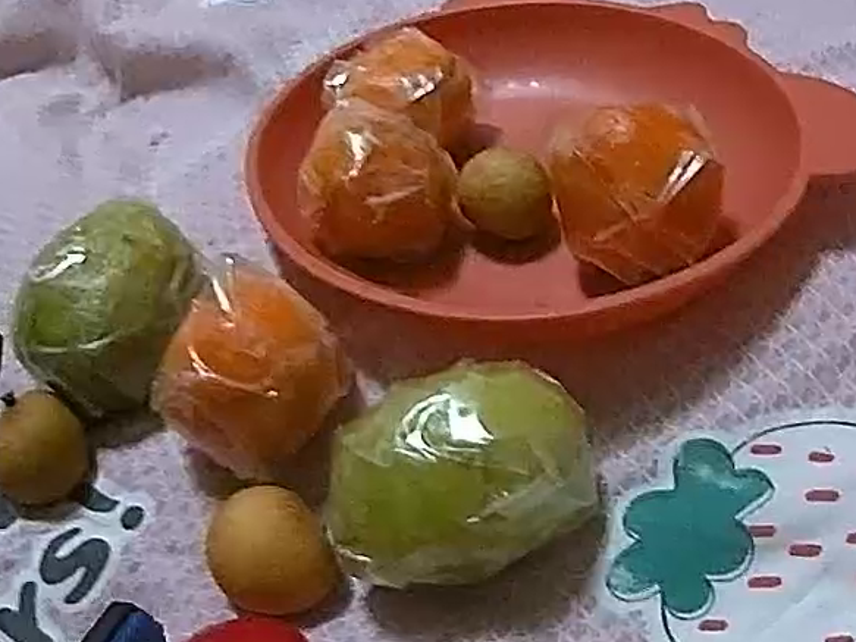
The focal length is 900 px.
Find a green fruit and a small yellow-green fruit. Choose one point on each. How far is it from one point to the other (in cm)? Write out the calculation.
Green fruit: at (464, 469), depth ~ 15.2 cm
Small yellow-green fruit: at (40, 456), depth ~ 18.4 cm
Offset in the image plane ~ 9.9 cm
Depth offset = 18.4 - 15.2 = 3.2 cm
Straight-line distance = sqrt(offset in the image plane**2 + depth offset**2) = sqrt(9.9**2 + 3.2**2) = 10.4 cm
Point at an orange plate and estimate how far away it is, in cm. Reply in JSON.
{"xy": [545, 52], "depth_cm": 26.3}
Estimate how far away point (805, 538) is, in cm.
16.1
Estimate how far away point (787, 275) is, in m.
0.20
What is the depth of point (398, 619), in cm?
16.5
